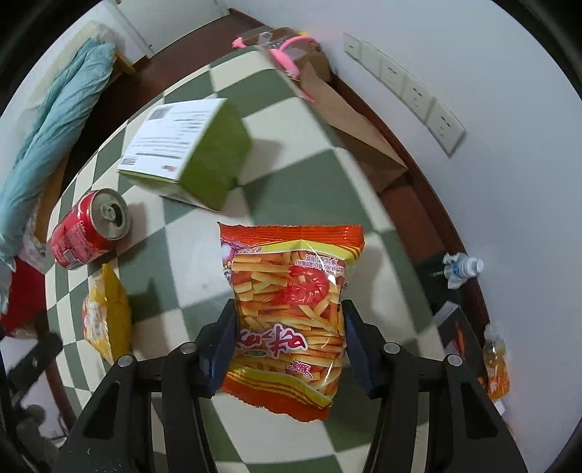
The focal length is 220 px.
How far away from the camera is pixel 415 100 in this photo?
35.6cm

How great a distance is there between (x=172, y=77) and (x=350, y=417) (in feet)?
5.68

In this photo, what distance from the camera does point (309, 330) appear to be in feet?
0.33

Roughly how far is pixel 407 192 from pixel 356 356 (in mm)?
629

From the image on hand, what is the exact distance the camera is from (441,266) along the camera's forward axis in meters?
0.50

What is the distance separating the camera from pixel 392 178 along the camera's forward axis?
1.781ft

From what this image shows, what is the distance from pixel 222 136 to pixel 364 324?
0.14 metres

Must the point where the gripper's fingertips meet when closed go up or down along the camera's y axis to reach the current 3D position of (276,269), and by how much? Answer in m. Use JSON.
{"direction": "up", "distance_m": 0.026}

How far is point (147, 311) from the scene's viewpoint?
0.563ft

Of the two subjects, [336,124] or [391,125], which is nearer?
[336,124]

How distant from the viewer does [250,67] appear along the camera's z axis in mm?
214

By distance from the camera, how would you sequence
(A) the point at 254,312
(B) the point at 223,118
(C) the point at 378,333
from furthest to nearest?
(B) the point at 223,118
(A) the point at 254,312
(C) the point at 378,333

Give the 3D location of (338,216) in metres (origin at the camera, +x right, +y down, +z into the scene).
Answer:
(0.034, -0.022, 0.154)

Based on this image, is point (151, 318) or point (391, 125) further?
point (391, 125)

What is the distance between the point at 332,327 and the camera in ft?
0.32

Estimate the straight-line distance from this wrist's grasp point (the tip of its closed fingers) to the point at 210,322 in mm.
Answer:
70

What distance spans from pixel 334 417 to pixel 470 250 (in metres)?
0.52

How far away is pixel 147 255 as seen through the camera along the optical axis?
0.18 metres

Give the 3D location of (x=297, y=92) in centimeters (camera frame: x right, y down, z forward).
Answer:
(0.8, -15.9, 19.0)

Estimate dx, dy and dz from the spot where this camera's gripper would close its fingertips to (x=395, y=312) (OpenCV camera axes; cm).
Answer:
(6.9, 0.6, 0.3)

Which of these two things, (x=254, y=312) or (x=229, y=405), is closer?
(x=254, y=312)

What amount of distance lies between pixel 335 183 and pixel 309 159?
2.9cm

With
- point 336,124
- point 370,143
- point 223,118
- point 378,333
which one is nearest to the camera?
point 378,333

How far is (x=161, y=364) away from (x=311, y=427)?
12.4cm

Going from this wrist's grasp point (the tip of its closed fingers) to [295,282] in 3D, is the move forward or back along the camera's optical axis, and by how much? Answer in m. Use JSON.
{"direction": "back", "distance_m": 0.022}

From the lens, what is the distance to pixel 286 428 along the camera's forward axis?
12.9 cm

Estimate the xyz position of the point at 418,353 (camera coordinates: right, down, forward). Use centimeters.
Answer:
(8.7, 7.2, 12.2)
